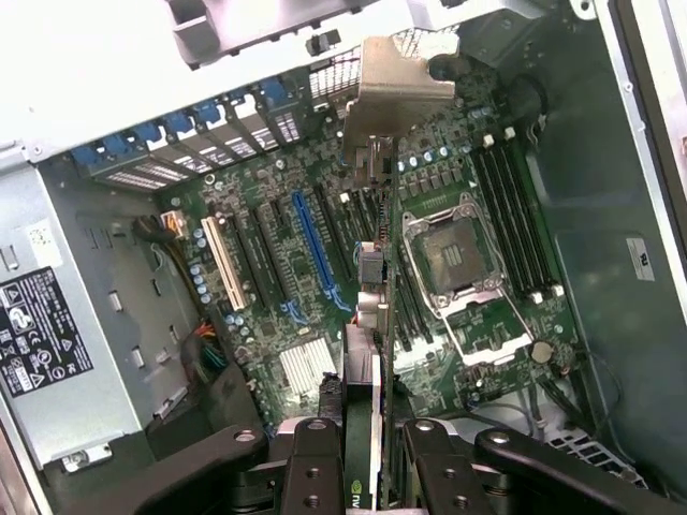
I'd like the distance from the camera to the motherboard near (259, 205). 38.2cm.
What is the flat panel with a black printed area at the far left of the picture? It is a grey metal box, probably the computer's power supply, with a black label of white text and symbols.
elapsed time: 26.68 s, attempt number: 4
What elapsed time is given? 26.68 s
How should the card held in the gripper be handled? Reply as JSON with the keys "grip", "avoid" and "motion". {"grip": "hold the card firmly but gently by its edges or bracket", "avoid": "touching the contacts or pressing on the small components", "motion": "line it up with a matching slot and push it in straight without forcing it"}
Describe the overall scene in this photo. The camera looks down into an open computer case with a green circuit board fixed inside. A dark gripper at the bottom edge holds an expansion card upright, with its metal bracket towards the top. Slots, cables and a row of blue clips can be seen around the board.
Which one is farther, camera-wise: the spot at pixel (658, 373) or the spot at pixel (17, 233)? The spot at pixel (658, 373).
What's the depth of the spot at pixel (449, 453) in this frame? 9.3cm.
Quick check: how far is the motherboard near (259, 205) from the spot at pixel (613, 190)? 27.5cm.
